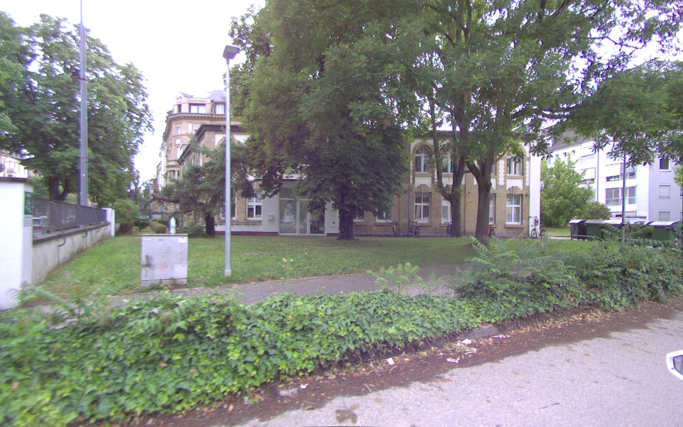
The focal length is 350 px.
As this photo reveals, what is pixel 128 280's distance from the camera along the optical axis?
6.51 metres

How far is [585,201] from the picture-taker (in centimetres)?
4524

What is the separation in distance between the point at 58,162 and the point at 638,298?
1089 inches

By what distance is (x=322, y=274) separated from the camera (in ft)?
25.7

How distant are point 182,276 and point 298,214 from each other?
19.4 m

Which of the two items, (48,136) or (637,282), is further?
(48,136)

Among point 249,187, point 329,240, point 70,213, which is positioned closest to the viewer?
point 70,213

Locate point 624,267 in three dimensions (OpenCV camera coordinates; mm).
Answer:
(5053, 882, 6302)

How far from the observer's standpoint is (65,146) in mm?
23079

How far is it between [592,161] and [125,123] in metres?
56.9

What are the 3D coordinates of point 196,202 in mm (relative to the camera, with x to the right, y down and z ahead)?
(-8094, -705, 19150)

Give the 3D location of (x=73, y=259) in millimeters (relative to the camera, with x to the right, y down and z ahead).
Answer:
(-7007, 1071, 9052)

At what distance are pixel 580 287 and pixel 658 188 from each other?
5089 cm

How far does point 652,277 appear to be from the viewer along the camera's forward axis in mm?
6795

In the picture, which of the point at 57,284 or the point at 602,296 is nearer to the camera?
the point at 602,296

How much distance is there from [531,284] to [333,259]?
525 cm

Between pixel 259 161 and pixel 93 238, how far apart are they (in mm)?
8205

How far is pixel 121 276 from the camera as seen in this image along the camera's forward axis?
702 cm

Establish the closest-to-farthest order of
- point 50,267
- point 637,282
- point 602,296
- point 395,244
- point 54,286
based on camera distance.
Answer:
point 602,296
point 54,286
point 637,282
point 50,267
point 395,244

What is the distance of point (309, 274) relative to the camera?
786cm

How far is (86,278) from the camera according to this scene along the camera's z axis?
6775 mm

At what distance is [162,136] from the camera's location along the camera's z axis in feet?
219

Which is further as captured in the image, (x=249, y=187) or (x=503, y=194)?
(x=503, y=194)
